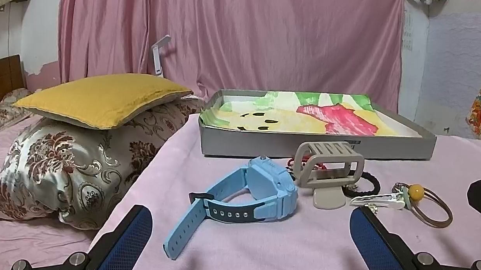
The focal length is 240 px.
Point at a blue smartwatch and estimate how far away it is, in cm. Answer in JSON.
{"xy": [269, 182], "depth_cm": 17.9}
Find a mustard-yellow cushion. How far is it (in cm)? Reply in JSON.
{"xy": [106, 101], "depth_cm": 48.5}
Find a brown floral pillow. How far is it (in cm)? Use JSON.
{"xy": [76, 172], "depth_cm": 40.2}
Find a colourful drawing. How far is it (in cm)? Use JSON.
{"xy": [275, 112], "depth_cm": 46.1}
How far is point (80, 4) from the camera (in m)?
1.202
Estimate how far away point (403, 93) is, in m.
1.365
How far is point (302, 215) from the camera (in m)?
0.190
